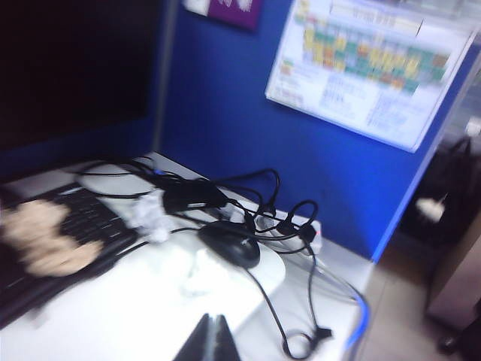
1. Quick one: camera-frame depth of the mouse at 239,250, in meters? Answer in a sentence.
In camera coordinates, the mouse at 239,250 has a depth of 0.511m.
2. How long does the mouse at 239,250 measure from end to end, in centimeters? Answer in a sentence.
The span of the mouse at 239,250 along its longest direction is 10.0cm.
